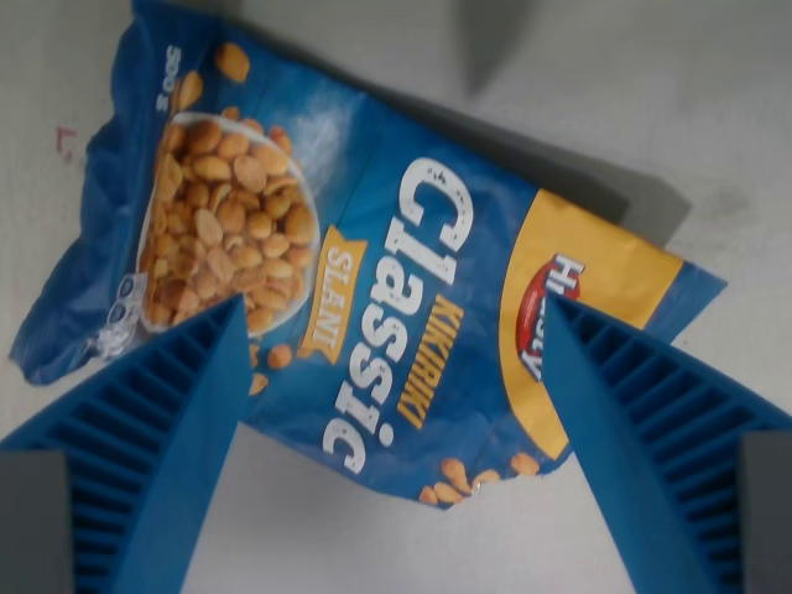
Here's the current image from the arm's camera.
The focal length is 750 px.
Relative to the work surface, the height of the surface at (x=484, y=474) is 3.4 centimeters.
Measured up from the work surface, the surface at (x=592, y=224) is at 2.9 centimeters.
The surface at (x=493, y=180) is 2.1 centimeters above the work surface.
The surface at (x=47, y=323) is 4.1 centimeters above the work surface.
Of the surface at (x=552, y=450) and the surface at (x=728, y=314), the surface at (x=552, y=450) is higher.
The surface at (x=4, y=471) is 20.0 centimeters above the work surface.
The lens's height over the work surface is 27.7 centimeters.
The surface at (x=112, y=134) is 3.4 centimeters above the work surface.
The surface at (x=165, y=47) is 2.9 centimeters above the work surface.
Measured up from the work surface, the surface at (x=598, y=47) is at 0.0 centimeters.
